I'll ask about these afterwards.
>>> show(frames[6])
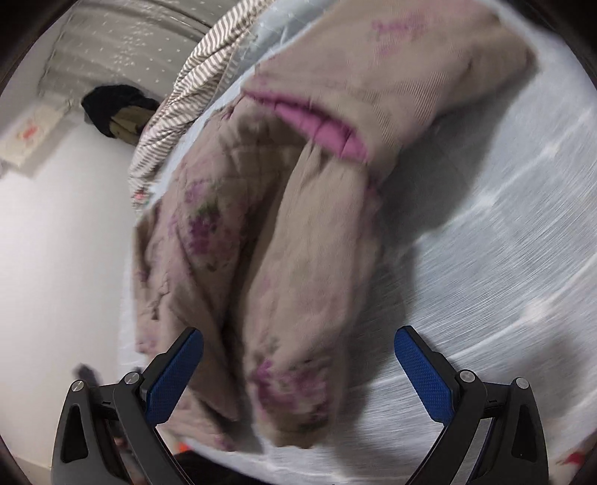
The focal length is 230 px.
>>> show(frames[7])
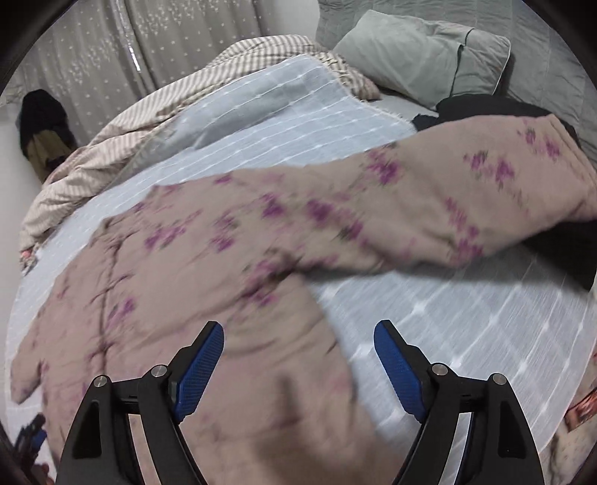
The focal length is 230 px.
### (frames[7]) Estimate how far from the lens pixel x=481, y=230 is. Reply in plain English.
The depth is 0.18 m.

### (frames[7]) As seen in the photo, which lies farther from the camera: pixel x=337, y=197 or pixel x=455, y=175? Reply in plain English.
The farther one is pixel x=337, y=197.

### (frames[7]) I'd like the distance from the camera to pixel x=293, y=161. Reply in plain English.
Pixel x=293, y=161 sits about 0.43 m away.

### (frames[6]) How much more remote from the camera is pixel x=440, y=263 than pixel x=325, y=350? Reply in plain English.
0.02 m more distance.

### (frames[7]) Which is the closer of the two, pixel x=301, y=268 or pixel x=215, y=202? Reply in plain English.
Pixel x=301, y=268 is closer to the camera.

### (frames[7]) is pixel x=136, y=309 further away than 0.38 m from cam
No.

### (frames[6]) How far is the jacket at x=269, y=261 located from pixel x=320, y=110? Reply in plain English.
0.09 m

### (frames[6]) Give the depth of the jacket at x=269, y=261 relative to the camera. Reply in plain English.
The depth is 0.13 m.

